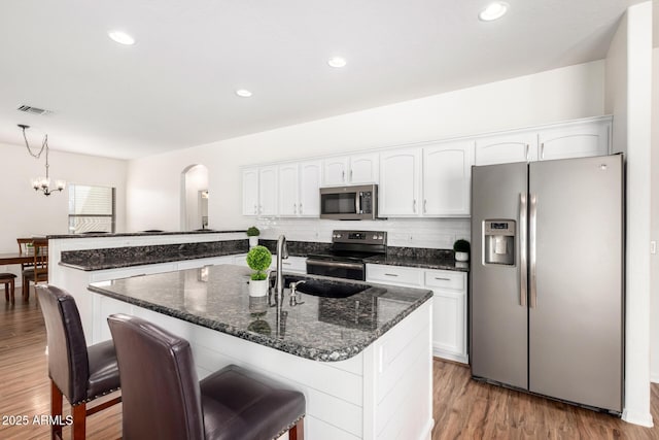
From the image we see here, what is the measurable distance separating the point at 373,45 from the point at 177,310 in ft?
7.58

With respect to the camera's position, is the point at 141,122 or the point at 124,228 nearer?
the point at 141,122

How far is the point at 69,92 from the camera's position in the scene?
343cm

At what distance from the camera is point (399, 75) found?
9.93 feet

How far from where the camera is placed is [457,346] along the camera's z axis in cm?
291

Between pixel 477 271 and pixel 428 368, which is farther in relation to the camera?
pixel 477 271

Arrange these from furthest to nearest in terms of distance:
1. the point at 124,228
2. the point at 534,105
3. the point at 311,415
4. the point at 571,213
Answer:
the point at 124,228
the point at 534,105
the point at 571,213
the point at 311,415

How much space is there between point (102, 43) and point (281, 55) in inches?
54.2

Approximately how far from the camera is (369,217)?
3.59 meters

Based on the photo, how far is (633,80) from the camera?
2.12 meters

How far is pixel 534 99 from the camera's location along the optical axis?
3.05 m

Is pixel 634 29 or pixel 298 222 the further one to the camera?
pixel 298 222

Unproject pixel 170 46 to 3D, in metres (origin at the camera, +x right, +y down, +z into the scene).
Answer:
(-1.26, -1.37, 2.51)

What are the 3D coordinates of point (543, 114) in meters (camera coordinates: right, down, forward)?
(2.03, -1.00, 3.02)

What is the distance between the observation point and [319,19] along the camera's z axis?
2172 mm

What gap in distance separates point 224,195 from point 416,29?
4.25 m

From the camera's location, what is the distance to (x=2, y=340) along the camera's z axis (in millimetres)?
3406

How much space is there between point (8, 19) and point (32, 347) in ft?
9.81

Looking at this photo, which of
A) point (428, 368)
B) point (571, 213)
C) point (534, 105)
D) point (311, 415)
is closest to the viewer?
point (311, 415)

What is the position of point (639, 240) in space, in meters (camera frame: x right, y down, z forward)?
(2.05, 0.14, 2.10)

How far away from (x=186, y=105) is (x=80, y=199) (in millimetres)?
4924

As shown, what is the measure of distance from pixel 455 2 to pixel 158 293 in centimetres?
249

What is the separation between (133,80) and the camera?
3.15 meters
